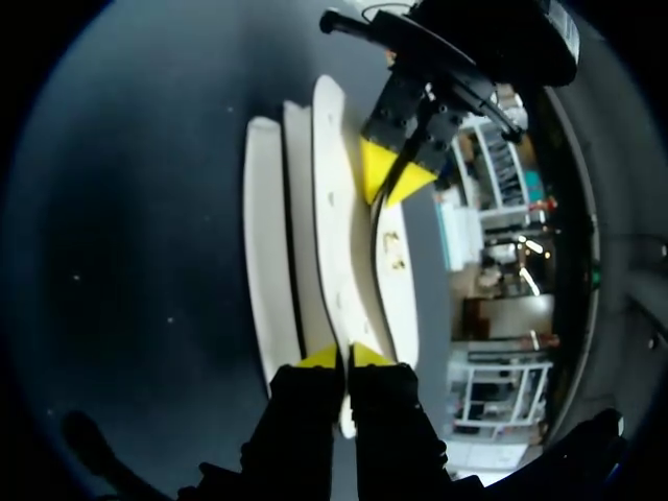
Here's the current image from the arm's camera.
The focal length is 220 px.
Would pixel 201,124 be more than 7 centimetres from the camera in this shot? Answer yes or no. Yes.
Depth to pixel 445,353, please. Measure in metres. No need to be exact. 0.46 metres.
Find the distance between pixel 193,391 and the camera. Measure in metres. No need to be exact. 0.08 metres.
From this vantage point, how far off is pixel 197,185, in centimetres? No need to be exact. 10 centimetres.
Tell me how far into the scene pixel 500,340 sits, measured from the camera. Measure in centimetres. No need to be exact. 243 centimetres.
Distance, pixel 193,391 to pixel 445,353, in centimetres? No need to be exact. 52 centimetres.
